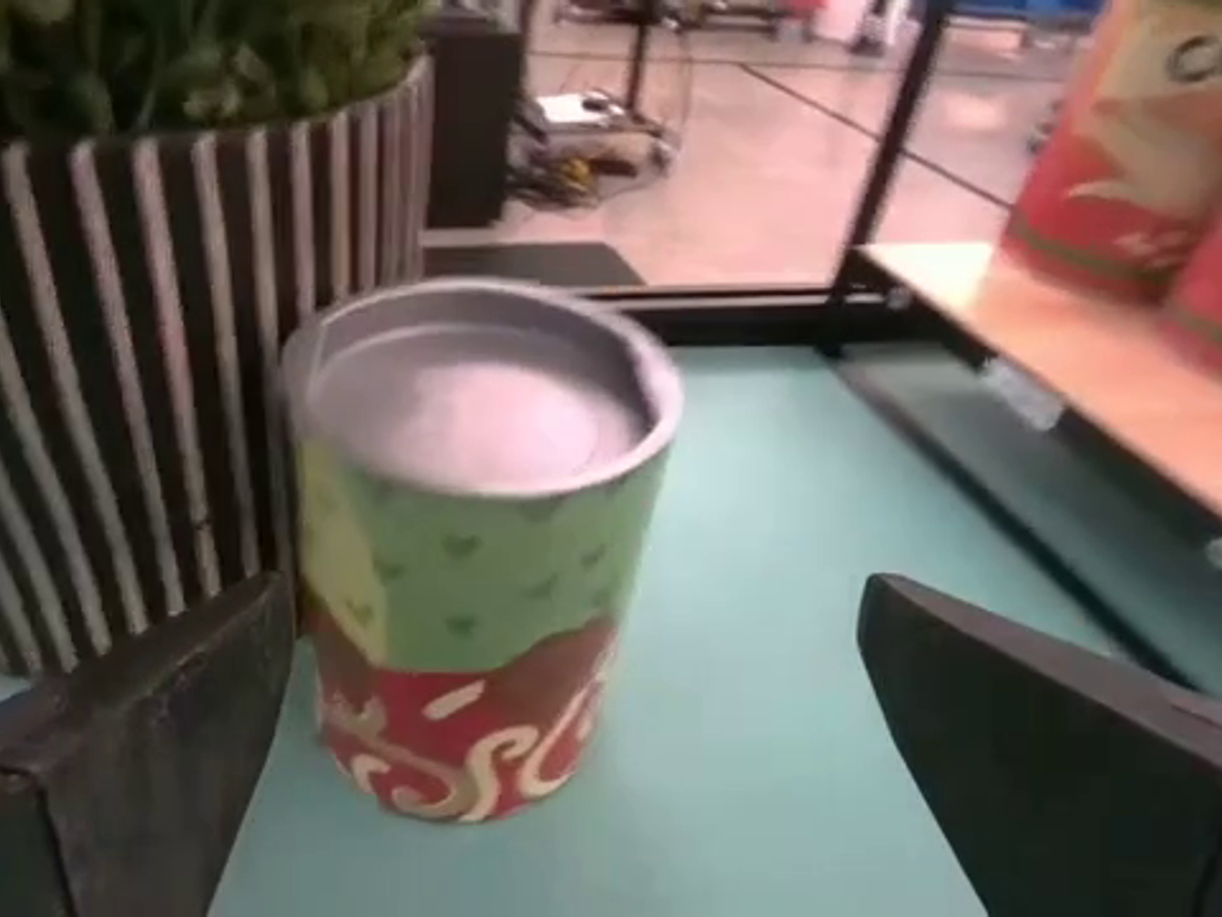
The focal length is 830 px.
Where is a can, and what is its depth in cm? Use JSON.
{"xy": [484, 396], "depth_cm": 12.2}
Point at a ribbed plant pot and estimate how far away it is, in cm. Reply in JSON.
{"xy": [26, 301], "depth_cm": 11.9}
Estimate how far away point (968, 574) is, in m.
0.22
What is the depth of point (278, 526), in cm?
16.5
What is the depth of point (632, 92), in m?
3.41
